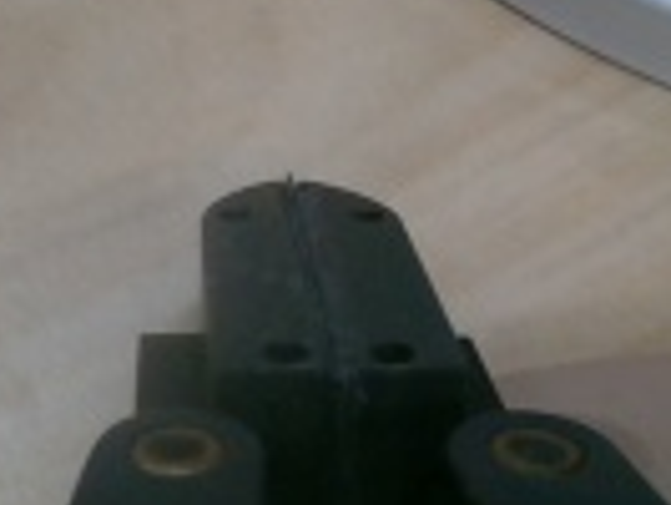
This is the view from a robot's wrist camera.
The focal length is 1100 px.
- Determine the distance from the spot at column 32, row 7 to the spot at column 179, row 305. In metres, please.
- Approx. 0.039 metres
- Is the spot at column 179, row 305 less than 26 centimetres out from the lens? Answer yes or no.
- Yes
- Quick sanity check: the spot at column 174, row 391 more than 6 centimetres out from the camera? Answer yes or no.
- Yes
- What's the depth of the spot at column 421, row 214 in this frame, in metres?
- Approx. 0.124 metres
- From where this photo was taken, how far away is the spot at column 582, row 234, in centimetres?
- Approx. 12.8 centimetres
